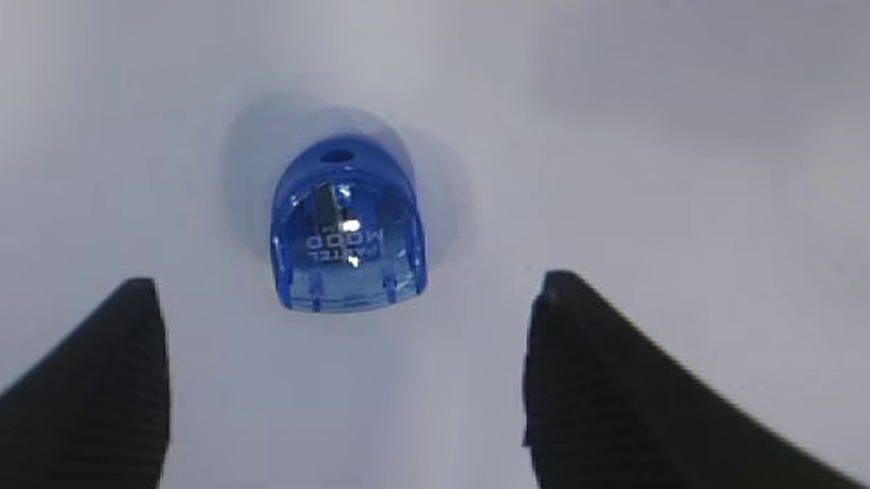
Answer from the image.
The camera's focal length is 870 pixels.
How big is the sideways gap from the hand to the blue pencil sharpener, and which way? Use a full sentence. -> The side offset from the fingertips to the blue pencil sharpener works out to 0.2 centimetres right.
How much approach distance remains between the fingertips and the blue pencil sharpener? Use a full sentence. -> Projected onto the approach axis, the distance from the fingertips to the blue pencil sharpener comes to 7.0 centimetres.
